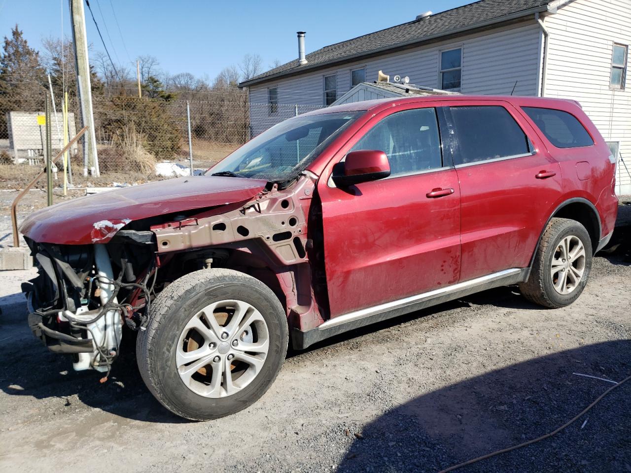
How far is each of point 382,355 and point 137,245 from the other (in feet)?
6.34

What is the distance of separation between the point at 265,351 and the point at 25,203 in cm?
935

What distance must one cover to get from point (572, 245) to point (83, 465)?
14.0 ft

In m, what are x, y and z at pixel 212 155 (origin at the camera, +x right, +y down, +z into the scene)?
(-3.61, -2.83, 17.19)

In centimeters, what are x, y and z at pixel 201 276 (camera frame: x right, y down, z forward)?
(-65, 23, 281)

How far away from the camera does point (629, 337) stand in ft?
12.8

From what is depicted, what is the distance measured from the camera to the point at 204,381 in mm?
2961

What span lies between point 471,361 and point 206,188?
222cm

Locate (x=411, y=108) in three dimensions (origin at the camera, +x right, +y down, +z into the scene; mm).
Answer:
(727, -969, 3715)

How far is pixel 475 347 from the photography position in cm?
379

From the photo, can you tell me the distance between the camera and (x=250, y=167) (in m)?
3.81

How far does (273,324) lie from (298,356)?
33.3 inches

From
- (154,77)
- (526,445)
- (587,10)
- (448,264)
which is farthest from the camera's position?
(154,77)

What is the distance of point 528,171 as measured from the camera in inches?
161

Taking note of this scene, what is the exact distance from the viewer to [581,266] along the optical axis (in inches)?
185

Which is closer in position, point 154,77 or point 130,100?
point 130,100

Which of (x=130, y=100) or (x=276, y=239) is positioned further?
(x=130, y=100)

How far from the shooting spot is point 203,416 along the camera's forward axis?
9.16 feet

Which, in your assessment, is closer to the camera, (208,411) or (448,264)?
(208,411)

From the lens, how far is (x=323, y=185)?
3.18m

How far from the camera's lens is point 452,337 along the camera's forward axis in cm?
397

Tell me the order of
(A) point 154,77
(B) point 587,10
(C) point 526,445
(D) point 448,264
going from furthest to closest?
(A) point 154,77 > (B) point 587,10 > (D) point 448,264 > (C) point 526,445

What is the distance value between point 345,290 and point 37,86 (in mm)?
21099
